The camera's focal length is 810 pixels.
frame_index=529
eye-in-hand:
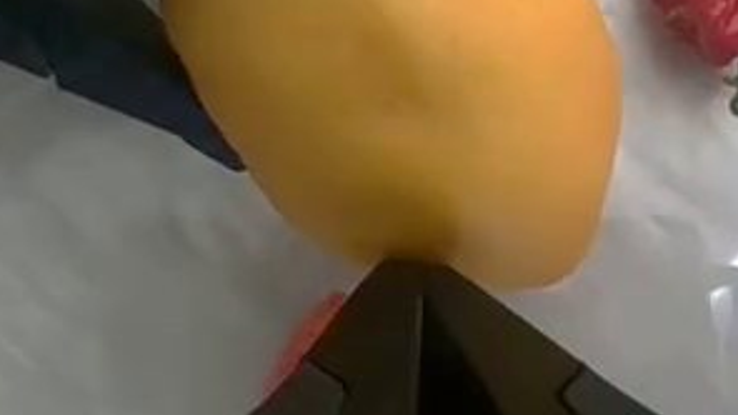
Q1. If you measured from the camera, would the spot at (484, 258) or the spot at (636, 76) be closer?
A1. the spot at (484, 258)

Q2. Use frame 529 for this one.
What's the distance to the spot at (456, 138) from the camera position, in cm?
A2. about 9.5 centimetres

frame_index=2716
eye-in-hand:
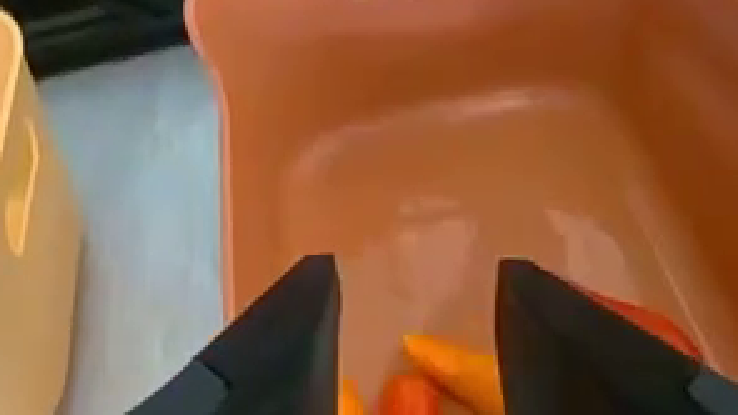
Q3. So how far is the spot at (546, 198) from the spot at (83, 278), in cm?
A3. about 15.7 centimetres

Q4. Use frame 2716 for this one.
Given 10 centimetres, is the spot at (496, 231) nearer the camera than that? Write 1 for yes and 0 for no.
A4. 0

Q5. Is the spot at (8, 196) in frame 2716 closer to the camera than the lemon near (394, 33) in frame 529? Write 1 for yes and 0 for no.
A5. 0

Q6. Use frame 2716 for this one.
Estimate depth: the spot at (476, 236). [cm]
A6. about 25.8 centimetres

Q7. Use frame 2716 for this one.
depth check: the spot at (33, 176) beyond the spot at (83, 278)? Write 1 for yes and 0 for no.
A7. 0

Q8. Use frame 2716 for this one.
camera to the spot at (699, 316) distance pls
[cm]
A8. about 22.4 centimetres

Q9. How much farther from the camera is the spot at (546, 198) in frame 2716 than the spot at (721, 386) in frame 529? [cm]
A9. 11.7 centimetres

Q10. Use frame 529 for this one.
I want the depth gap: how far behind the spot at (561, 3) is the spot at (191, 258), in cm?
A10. about 4.9 centimetres

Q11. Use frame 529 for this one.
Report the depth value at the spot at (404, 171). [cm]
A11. about 9.7 centimetres

